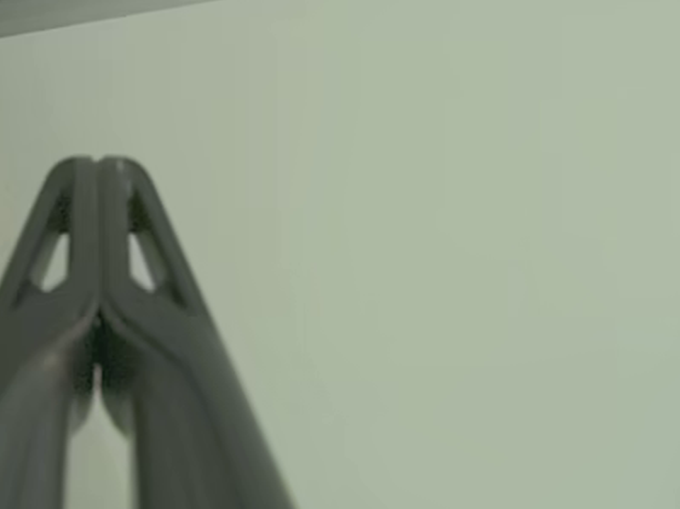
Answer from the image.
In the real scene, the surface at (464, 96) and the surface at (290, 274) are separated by 26.9 cm, point to point.
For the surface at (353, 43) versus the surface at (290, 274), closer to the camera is the surface at (353, 43).
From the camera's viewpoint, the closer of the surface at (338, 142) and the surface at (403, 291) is the surface at (338, 142).
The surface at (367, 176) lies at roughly 89.3 cm from the camera.
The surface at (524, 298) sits 103.2 cm from the camera.
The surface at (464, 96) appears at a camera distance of 84.9 cm.
